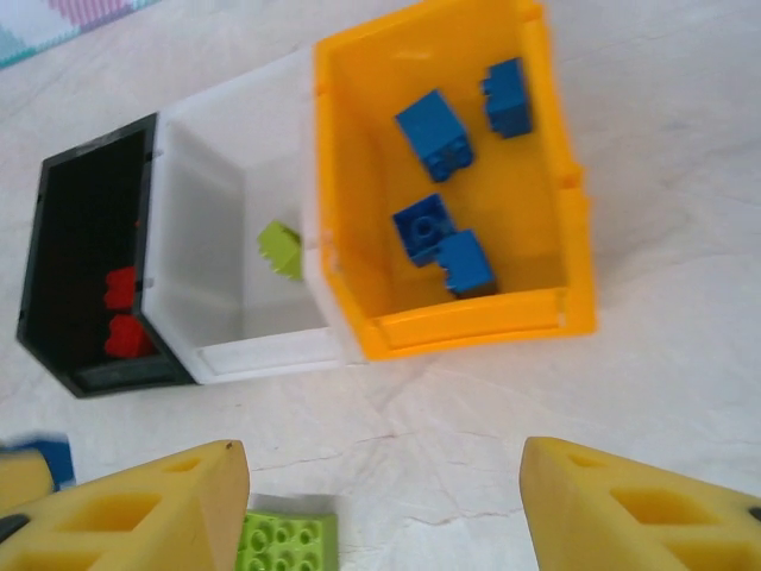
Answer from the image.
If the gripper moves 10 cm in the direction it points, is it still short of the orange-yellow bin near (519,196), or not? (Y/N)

Y

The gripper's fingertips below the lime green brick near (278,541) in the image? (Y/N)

N

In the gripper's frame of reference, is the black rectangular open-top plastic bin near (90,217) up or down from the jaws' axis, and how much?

4.1 cm down

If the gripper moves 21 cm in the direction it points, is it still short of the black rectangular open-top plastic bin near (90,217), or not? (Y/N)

Y

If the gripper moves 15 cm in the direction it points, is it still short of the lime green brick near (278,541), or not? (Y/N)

N

